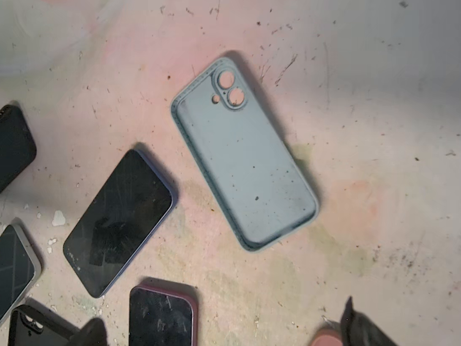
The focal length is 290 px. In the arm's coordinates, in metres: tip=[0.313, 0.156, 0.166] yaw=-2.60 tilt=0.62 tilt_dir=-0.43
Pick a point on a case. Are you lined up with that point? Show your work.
Case: at (259, 186)
Going straight down, the gripper lands at: (289, 238)
Error right in the image ≈ -0.025 m
Error up in the image ≈ 0.041 m
Image right, in the arm's axes = (cos(yaw), sin(yaw)) = (cos(-2.60), sin(-2.60)) = (-0.857, -0.516)
Image up, in the arm's axes = (-sin(yaw), cos(yaw)) = (0.516, -0.857)
Move = error right × image right + error up × image up = -0.025 × (-0.857, -0.516) + 0.041 × (0.516, -0.857) = (0.043, -0.022) m
Target = tip + move = (0.313, 0.156) + (0.043, -0.022) = (0.356, 0.134) m
Length of the move = √(0.043² + (-0.022)²) = 0.048 m
Lined up (within 0.02 m)? 0.048 ≥ 0.02, so no
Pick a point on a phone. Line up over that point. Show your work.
Phone: at (132, 204)
Going straight down, the gripper lands at: (289, 238)
Error right in the image ≈ -0.151 m
Error up in the image ≈ 0.023 m
Image right, in the arm's axes = (cos(yaw), sin(yaw)) = (cos(-2.60), sin(-2.60)) = (-0.857, -0.516)
Image up, in the arm's axes = (-sin(yaw), cos(yaw)) = (0.516, -0.857)
Move = error right × image right + error up × image up = -0.151 × (-0.857, -0.516) + 0.023 × (0.516, -0.857) = (0.141, 0.058) m
Target = tip + move = (0.313, 0.156) + (0.141, 0.058) = (0.454, 0.214) m
Length of the move = √(0.141² + 0.058²) = 0.152 m
Lined up already (within 0.02 m)? 0.152 ≥ 0.02, so no
